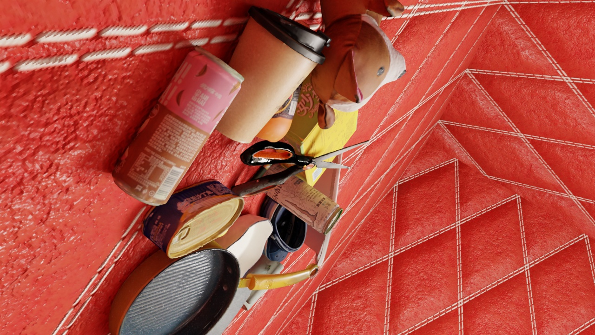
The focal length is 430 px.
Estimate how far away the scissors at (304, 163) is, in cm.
64.1
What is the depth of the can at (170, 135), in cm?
40.4
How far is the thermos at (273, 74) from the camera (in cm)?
45.7
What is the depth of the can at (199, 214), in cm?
55.6
